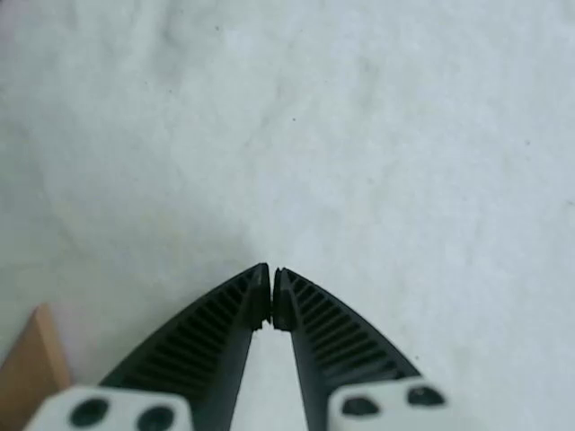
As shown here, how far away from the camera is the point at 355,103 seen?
0.14 m

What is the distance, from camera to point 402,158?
14.1 centimetres

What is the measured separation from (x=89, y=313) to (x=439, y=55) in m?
0.14

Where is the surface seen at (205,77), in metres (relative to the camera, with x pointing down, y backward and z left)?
(-0.044, -0.129, 0.029)

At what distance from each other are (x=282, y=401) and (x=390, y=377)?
0.06m

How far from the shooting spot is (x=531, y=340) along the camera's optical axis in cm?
14.7

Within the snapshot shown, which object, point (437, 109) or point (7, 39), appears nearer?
point (7, 39)

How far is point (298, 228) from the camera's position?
132 millimetres

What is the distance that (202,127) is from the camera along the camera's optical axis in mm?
128

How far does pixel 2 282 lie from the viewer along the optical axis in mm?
114

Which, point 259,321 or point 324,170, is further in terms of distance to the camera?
point 324,170

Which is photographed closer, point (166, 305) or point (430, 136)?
point (166, 305)

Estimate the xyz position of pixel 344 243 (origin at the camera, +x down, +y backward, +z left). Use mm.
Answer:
(9, -135, -16)

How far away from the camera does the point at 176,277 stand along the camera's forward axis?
124 millimetres

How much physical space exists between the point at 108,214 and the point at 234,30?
0.07 metres

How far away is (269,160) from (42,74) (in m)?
0.07

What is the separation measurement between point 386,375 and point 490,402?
8.3 centimetres

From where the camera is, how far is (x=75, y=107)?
12.0 centimetres

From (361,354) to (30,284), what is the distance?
94 mm

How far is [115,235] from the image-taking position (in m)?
0.12

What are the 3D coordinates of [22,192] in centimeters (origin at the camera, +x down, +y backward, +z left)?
(-0.7, -11.6, 7.8)
